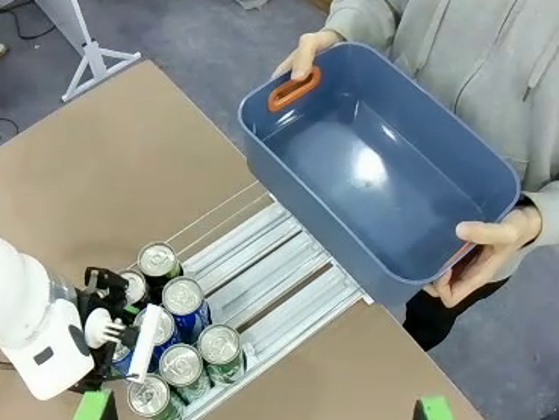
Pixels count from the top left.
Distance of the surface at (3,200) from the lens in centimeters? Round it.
90 cm

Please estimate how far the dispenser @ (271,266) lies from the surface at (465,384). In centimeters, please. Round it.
111 cm

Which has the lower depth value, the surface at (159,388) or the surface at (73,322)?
the surface at (73,322)

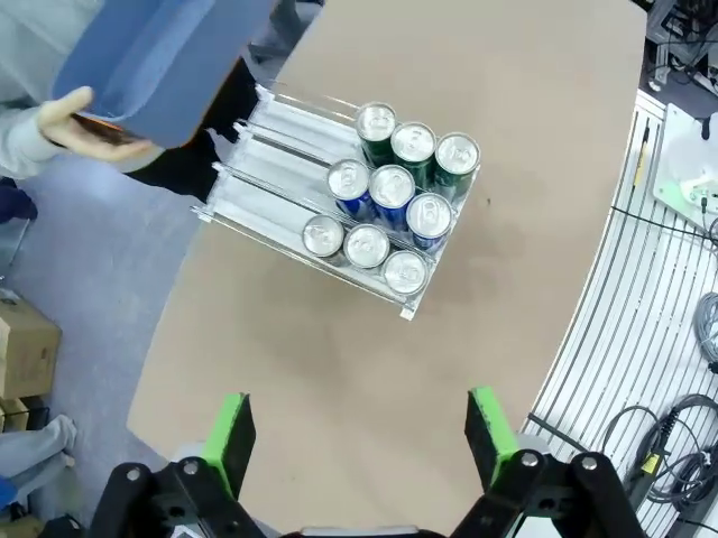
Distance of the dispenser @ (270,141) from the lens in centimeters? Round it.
63 cm

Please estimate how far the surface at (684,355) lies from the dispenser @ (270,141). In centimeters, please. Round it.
89 cm

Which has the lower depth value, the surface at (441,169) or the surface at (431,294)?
the surface at (441,169)

